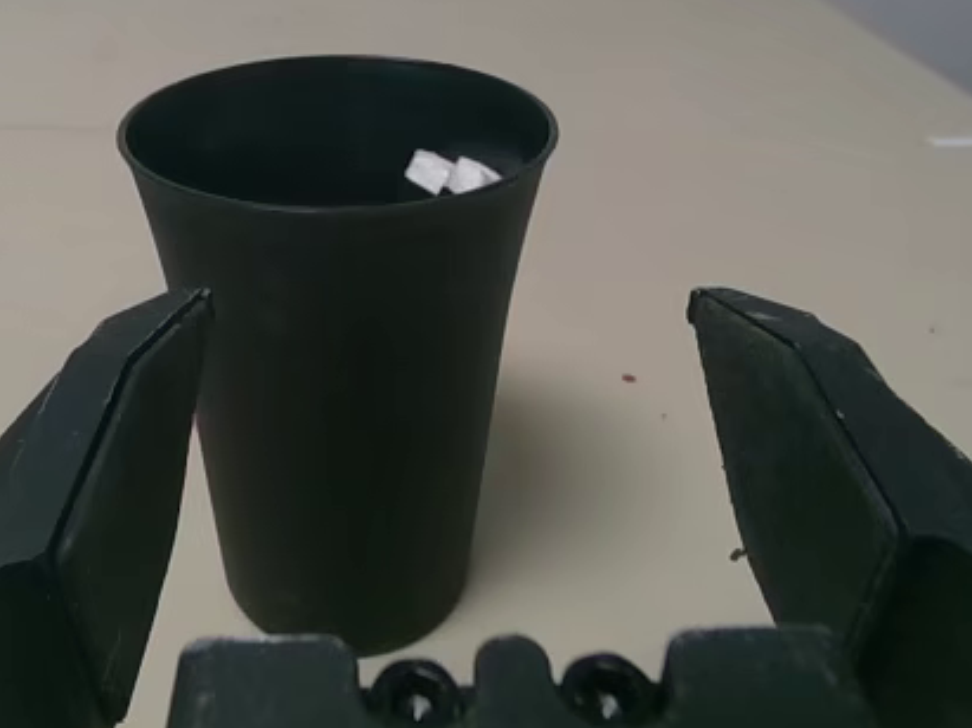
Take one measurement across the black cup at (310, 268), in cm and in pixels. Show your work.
Physical size ≈ 13.0 cm
Opposite edges: (240, 604), (354, 58)
Apparent size = √((354 − 240)² + (604 − 58)²) = 558 px
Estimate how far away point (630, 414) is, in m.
0.287
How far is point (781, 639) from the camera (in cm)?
6.4
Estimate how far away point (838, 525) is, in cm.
8.7
